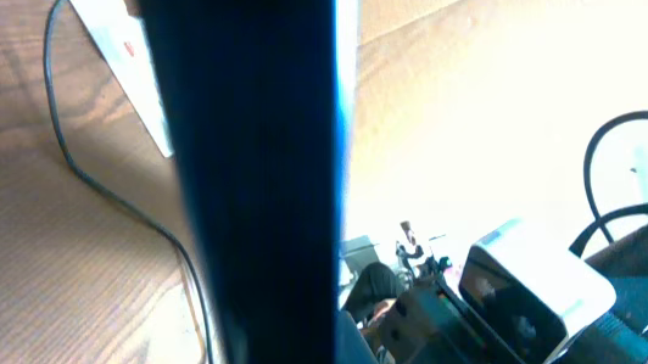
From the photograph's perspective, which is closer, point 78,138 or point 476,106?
point 78,138

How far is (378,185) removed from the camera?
92.4 cm

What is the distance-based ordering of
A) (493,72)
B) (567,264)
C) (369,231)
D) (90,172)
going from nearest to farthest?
(567,264), (90,172), (493,72), (369,231)

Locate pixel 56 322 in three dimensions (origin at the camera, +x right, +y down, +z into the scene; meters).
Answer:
(-0.187, 0.098, 0.268)

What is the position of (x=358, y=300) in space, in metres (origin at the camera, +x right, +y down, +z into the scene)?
(0.166, 0.569, 1.905)

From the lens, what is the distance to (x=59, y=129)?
0.333 meters

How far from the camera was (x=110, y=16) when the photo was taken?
43.6 centimetres

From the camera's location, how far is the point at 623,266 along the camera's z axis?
0.190m

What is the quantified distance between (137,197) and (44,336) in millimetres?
165

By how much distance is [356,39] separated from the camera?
0.802 meters

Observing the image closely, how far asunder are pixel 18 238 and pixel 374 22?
701 millimetres

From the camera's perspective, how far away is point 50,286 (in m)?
0.274

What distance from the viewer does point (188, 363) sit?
1.240 feet

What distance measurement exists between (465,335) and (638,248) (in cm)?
9.3

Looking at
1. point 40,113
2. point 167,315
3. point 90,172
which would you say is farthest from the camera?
point 167,315

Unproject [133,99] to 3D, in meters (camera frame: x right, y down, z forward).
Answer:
(-0.216, -0.094, 0.444)

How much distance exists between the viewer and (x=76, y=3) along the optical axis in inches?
16.14

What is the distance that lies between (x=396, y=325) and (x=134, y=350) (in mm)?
244

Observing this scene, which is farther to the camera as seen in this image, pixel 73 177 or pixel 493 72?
pixel 493 72

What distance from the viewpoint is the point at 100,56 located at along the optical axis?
424mm

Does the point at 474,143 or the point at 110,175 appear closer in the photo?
the point at 110,175

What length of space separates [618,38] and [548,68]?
123mm

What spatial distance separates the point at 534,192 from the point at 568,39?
0.320m
